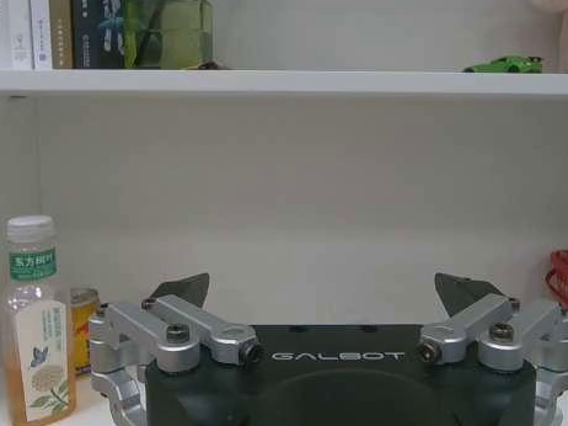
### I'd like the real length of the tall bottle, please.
around 8.2 inches

